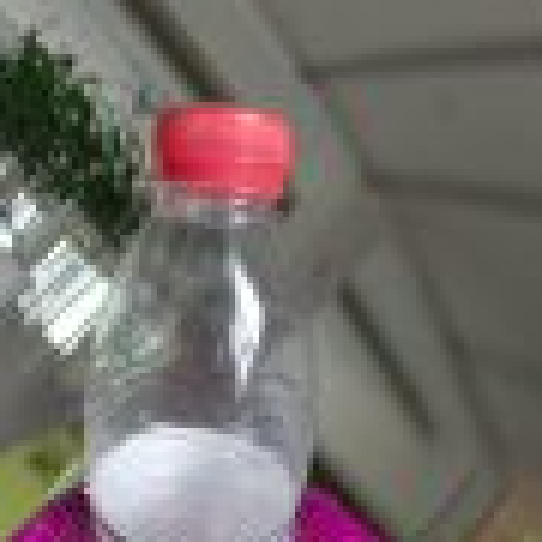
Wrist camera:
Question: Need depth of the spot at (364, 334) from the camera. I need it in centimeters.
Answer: The spot at (364, 334) sits 741.5 centimeters from the camera.

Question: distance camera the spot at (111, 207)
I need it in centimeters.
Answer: Relative to the camera, the spot at (111, 207) sits at a depth of 358.3 centimeters.

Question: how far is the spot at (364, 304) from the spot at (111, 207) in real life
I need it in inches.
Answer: The real-world distance between the spot at (111, 207) and the spot at (364, 304) is approximately 152.6 inches.

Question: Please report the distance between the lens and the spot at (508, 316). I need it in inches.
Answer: In this image, the depth of the spot at (508, 316) is roughly 175.5 inches.

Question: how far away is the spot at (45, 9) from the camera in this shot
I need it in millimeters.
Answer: The spot at (45, 9) lies at roughly 6093 millimeters from the camera.

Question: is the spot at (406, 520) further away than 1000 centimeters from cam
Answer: No

